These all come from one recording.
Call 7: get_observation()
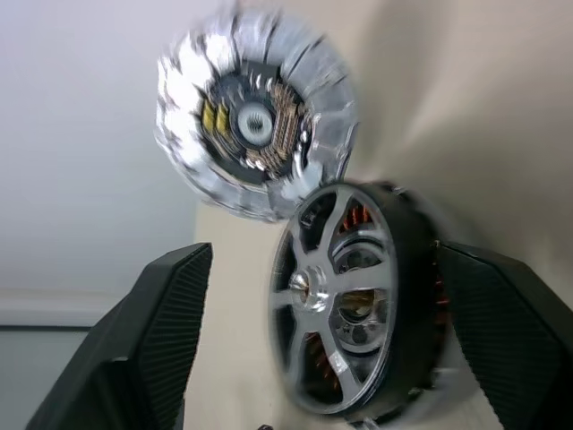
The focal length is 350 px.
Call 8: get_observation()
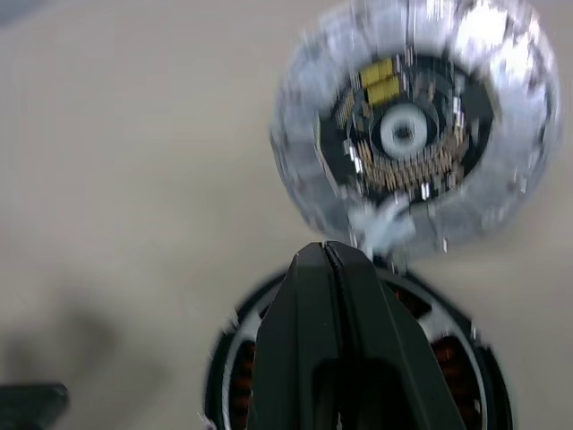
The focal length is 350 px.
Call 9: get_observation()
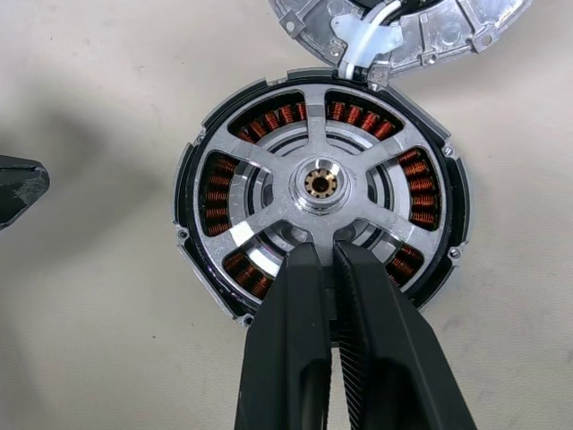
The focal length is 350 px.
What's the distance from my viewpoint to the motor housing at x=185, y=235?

0.11 m

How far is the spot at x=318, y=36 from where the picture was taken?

0.11 m

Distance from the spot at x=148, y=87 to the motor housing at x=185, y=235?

0.09 m

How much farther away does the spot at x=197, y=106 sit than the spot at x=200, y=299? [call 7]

0.05 m

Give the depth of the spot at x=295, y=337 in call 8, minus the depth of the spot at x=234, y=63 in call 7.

-0.08 m

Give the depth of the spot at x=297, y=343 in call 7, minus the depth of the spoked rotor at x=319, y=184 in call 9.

0.03 m

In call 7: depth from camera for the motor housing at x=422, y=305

0.10 m

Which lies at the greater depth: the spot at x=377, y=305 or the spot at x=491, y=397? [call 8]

the spot at x=491, y=397

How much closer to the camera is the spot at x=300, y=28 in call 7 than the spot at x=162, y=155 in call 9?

0.02 m

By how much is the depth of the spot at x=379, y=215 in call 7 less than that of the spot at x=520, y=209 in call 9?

0.04 m

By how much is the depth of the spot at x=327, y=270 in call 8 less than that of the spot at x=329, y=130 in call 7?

0.07 m

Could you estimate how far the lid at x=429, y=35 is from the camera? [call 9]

0.11 m

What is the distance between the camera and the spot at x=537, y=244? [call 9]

0.13 m

